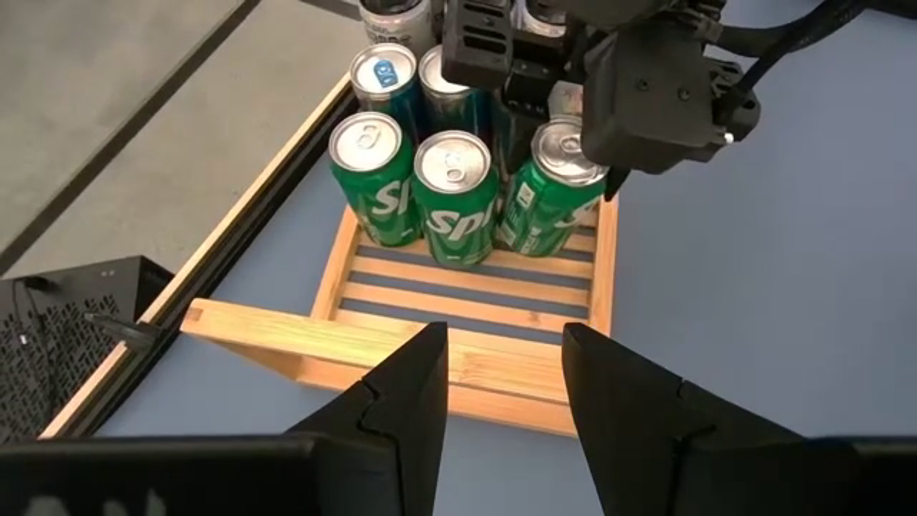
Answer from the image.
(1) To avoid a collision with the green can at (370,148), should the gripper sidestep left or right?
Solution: right
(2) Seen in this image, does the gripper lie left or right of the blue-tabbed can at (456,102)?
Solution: right
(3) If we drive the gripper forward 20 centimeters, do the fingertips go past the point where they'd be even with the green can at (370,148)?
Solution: nope
